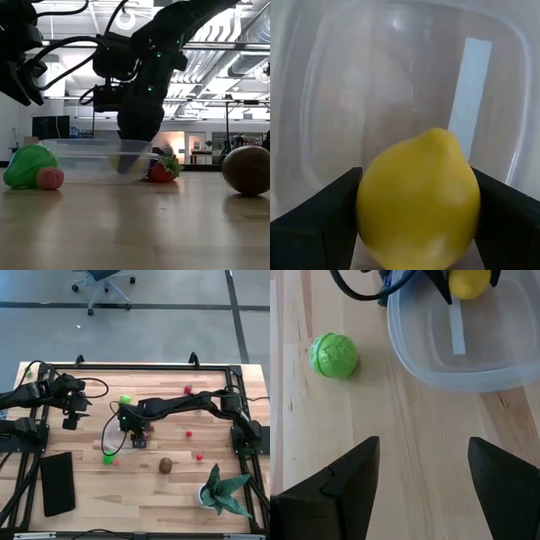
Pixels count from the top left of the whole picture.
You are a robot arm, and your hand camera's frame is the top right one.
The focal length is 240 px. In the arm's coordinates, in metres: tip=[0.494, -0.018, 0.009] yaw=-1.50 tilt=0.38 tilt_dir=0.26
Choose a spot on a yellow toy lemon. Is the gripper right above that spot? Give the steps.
Yellow toy lemon: pixel (418, 198)
Going straight down, the gripper lands at: (415, 178)
Gap right in the picture ≈ 0.001 m
Gap up in the picture ≈ -0.001 m
Picture right, in the arm's axes = (cos(yaw), sin(yaw)) = (cos(-1.50), sin(-1.50)) = (0.071, -0.997)
Picture up, in the arm's axes = (-sin(yaw), cos(yaw)) = (0.997, 0.071)
Move = gap right × picture right + gap up × picture up = 0.001 × (0.071, -0.997) + (-0.001) × (0.997, 0.071) = (-0.001, -0.001) m
Target = tip + move = (0.494, -0.018) + (-0.001, -0.001) = (0.493, -0.019) m
Length of the move = √((-0.001)² + (-0.001)²) = 0.001 m
Lined up (within 0.02 m)? 0.001 < 0.02, so yes
